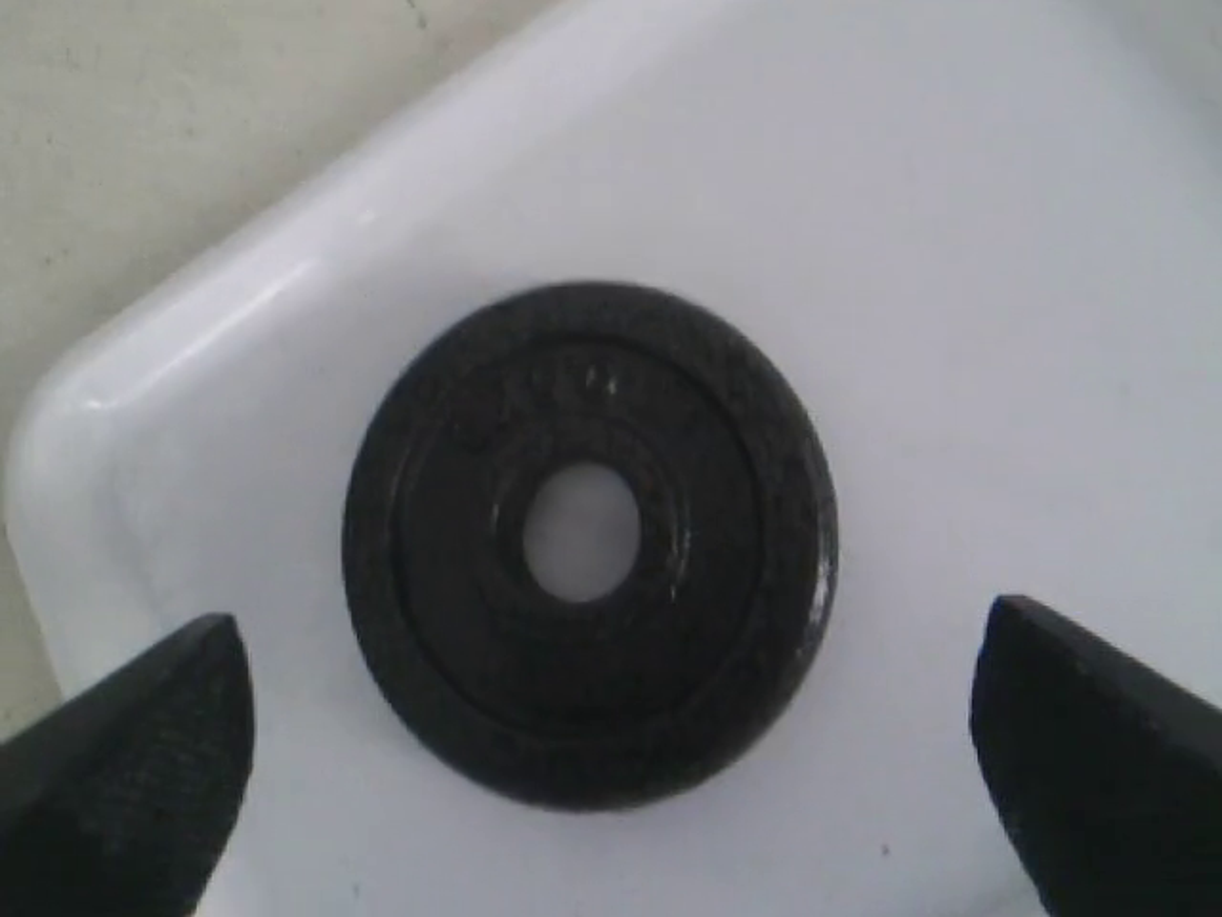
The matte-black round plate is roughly 4 inches across.
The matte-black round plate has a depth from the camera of 7 inches.
